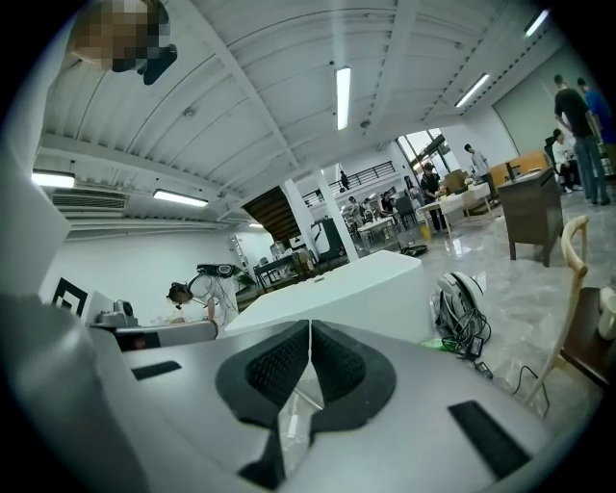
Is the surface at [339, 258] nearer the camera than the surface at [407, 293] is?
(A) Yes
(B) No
(B)

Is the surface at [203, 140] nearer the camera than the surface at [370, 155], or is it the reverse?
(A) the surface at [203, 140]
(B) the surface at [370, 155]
(A)

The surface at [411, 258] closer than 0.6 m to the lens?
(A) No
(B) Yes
(A)

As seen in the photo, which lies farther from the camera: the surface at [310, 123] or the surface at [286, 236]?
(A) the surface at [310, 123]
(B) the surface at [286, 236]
(B)

